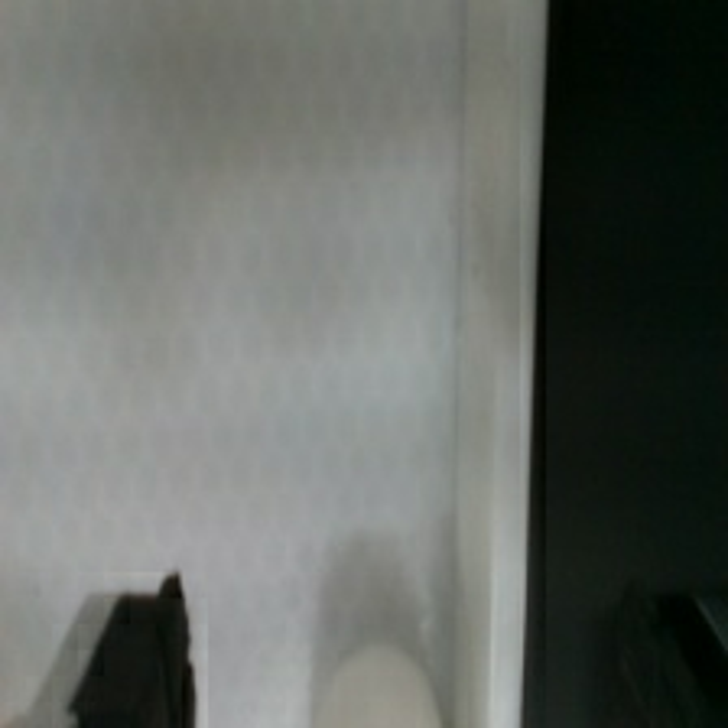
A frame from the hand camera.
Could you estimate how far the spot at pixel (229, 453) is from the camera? about 11.6 cm
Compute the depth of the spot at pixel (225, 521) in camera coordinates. about 11.8 cm
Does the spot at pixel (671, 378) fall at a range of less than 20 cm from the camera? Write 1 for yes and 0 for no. 1
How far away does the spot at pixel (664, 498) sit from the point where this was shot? about 13.4 cm
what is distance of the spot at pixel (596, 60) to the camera about 11.6 cm
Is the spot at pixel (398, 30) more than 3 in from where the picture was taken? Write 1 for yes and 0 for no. 1
